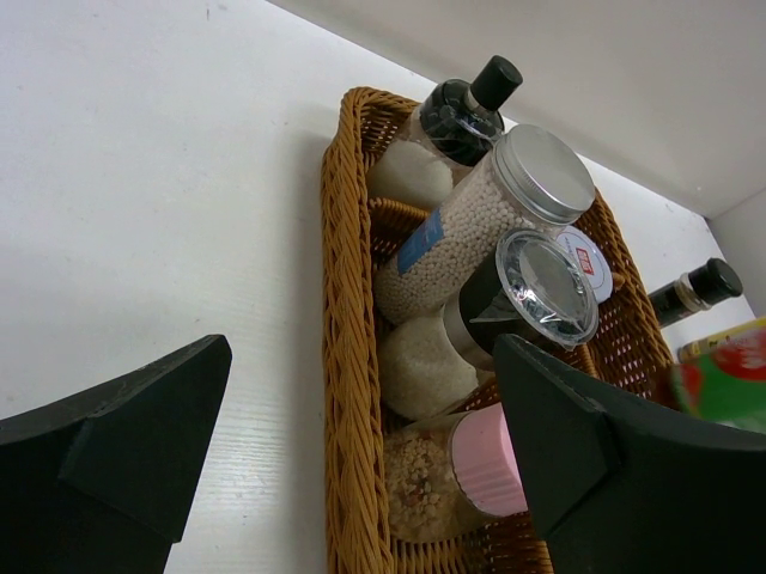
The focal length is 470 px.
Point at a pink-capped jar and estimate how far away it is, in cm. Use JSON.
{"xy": [453, 481], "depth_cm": 21.2}
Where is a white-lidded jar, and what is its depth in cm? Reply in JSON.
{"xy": [533, 184], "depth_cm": 22.1}
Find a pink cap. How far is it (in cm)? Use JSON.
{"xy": [482, 449], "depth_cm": 19.6}
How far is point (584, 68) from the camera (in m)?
0.579
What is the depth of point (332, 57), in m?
0.479
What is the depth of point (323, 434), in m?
0.278
